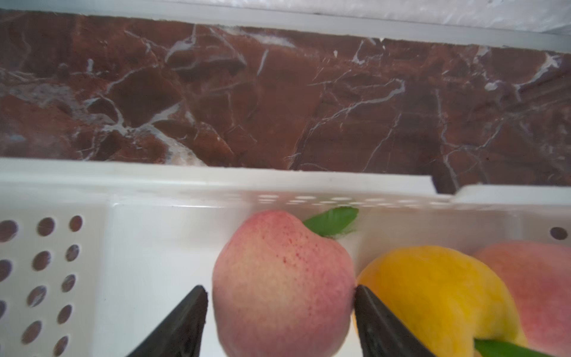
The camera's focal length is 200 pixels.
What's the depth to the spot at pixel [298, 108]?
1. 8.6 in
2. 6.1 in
2
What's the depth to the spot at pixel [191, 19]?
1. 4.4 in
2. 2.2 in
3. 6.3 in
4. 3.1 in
3
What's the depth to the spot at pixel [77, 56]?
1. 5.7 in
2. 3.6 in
1
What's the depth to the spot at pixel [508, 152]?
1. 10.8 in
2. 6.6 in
2
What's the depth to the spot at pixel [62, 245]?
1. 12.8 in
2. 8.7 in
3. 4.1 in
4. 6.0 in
3
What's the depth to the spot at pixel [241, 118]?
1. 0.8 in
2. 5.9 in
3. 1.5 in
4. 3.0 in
2
